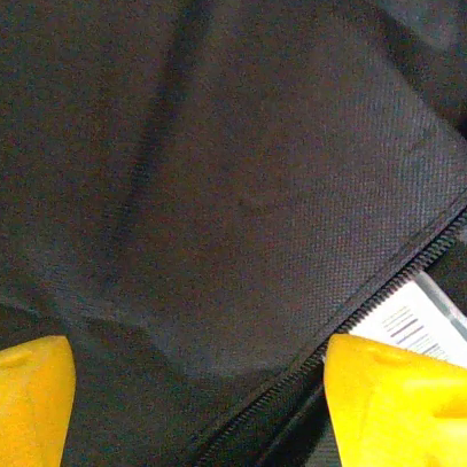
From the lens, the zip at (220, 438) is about 5.2 inches away.
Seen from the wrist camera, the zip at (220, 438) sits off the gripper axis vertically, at 2.0 inches down.
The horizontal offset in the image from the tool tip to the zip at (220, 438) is 0.3 inches to the right.
